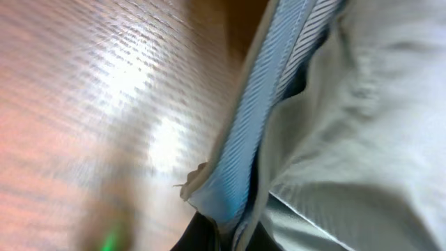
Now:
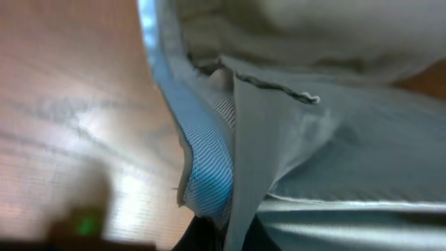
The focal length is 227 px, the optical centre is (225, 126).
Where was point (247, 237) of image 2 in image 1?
on the gripper
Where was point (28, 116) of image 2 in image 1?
[36, 174]
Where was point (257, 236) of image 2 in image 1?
on the gripper
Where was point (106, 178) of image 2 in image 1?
[133, 238]
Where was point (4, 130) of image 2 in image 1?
[7, 184]
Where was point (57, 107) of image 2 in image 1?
[75, 168]
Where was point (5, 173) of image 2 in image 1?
[13, 223]
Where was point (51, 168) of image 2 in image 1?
[67, 223]
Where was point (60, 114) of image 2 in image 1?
[78, 176]
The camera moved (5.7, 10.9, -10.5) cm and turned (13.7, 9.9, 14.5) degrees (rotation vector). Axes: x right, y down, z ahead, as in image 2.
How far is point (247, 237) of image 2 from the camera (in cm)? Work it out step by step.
Same point in image 1: it moves with the camera, so can't triangulate
Estimated depth ≈ 6.2 cm
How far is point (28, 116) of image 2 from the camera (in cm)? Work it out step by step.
Same point in image 1: (36, 174)
Lens distortion: small
With the camera's turn undone = (36, 174) rotated by (-13.7, -9.9, -14.5) degrees = (-41, 321)
Parallax in y = 321 - 116 = 205 px
Pixels from centre = 321 - 126 = 195 px
Depth = (focal length × move down - pixels from centre × move ahead) / parallax = (227 × 10.9 - 195 × (-10.5)) / 205 = (2474.3 - (-2047.5)) / 205 = 4521.8 / 205 = 22.1 cm
